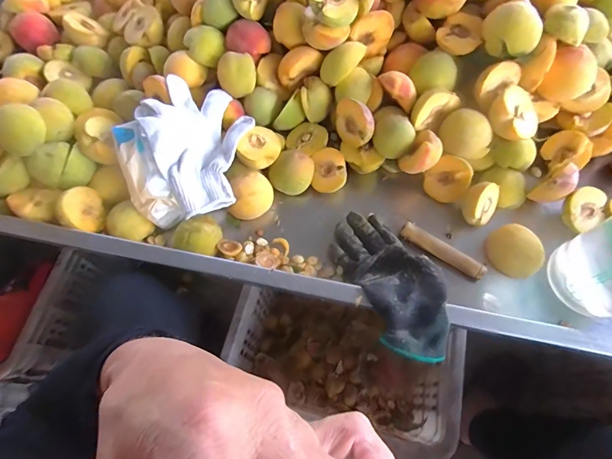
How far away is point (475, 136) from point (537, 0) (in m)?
0.206

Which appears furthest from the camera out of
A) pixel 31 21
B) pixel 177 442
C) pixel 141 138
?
pixel 31 21

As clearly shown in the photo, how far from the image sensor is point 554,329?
15.68 inches

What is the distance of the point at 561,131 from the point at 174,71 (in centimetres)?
55.4

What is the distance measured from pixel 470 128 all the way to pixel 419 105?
0.071 meters

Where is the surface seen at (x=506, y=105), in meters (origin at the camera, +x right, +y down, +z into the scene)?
(0.253, -0.156, 0.459)

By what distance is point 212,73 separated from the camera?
0.548 metres

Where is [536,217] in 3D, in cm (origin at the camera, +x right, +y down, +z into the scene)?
(32.1, -1.7, 50.7)

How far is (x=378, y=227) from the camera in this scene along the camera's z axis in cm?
48.2

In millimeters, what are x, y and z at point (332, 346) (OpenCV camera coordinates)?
(50, 220, 685)

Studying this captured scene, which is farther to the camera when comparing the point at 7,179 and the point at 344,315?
the point at 344,315

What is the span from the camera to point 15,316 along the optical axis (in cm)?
60.1

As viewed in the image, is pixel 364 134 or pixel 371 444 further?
pixel 364 134

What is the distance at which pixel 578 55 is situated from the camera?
473mm

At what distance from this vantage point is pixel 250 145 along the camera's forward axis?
1.590 ft

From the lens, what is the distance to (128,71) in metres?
0.562

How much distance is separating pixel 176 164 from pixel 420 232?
0.323m

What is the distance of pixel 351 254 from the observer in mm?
460

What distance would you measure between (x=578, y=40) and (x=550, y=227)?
0.237m

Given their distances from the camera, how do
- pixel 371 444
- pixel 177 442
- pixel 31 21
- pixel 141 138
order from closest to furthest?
pixel 177 442, pixel 371 444, pixel 141 138, pixel 31 21

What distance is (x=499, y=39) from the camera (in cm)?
45.3

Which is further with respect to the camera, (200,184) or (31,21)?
(31,21)

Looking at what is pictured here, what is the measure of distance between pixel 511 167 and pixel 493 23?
0.183 m
